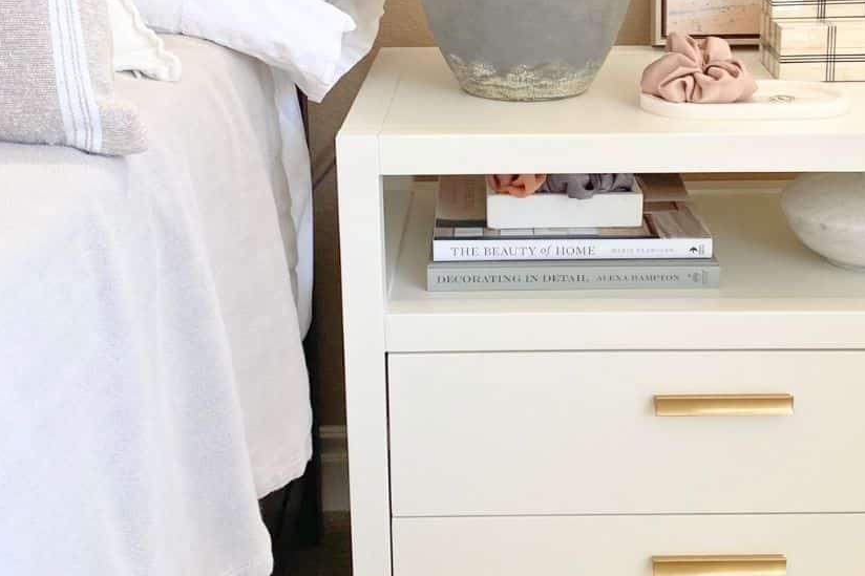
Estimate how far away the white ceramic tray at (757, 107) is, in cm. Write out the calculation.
Edges: (638, 102), (844, 98)
True size ≈ 18.5 cm
Size in the image = √((844 - 638)² + (102 - 98)²) = 206 px
Focal length ≈ 1330 px
Distance = focal length × true size / size in the image = 1330 × 18.5 / 206 = 119.4 cm
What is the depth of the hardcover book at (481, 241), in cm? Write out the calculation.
Edges: (432, 231), (708, 231)
True size ≈ 25.7 cm
Size in the image = 708 - 432 = 276 px
Distance = focal length × true size / size in the image = 1330 × 25.7 / 276 = 123.8 cm
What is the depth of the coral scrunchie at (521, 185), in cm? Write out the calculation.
Edges: (486, 181), (546, 181)
True size ≈ 5.5 cm
Size in the image = 546 - 486 = 60 px
Distance = focal length × true size / size in the image = 1330 × 5.5 / 60 = 121.9 cm
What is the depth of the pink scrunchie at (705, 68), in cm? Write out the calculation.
Edges: (640, 82), (756, 85)
True size ≈ 10.8 cm
Size in the image = √((756 - 640)² + (85 - 82)²) = 116 px
Distance = focal length × true size / size in the image = 1330 × 10.8 / 116 = 123.8 cm
